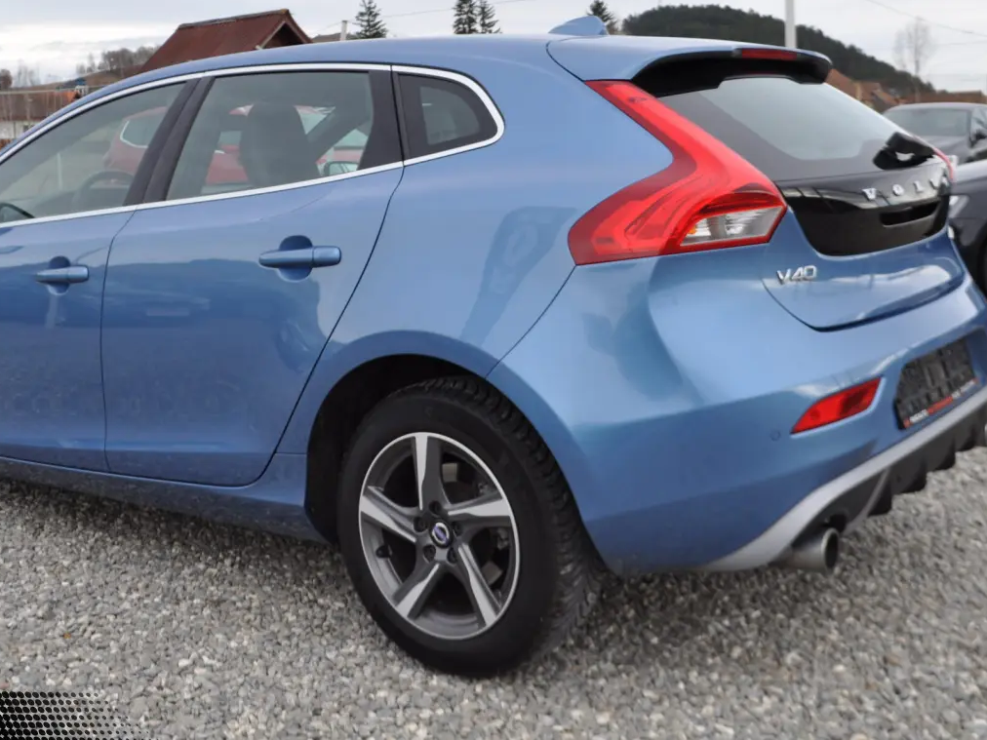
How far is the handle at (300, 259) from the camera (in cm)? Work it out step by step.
Opposite edges: (259, 263), (341, 254)
Physical size ≈ 19.1 cm
Apparent size = √((341 − 259)² + (263 − 254)²) = 82 px
Focal length ≈ 1190 px
Depth = focal length × physical size / apparent size = 1190 × 19.1 / 82 = 277.2 cm
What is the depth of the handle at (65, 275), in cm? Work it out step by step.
Opposite edges: (36, 279), (89, 273)
Physical size ≈ 14.8 cm
Apparent size = √((89 − 36)² + (279 − 273)²) = 53 px
Depth = focal length × physical size / apparent size = 1190 × 14.8 / 53 = 332.3 cm
